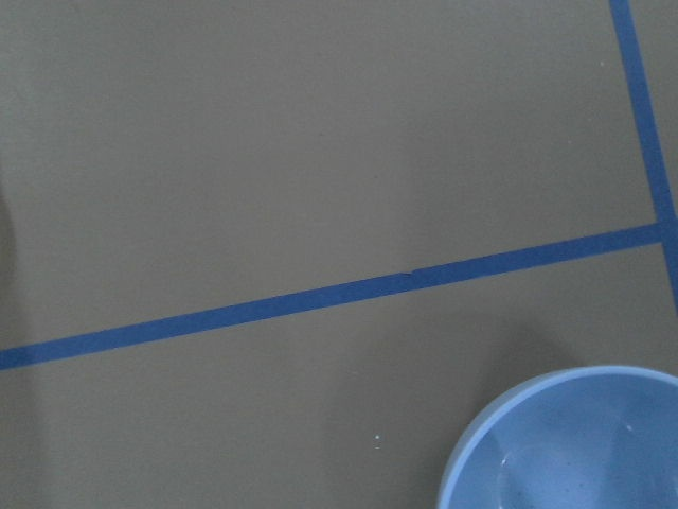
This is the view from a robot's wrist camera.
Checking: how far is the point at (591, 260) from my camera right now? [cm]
25.4
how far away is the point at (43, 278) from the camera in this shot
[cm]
25.8
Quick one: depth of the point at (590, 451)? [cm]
24.5
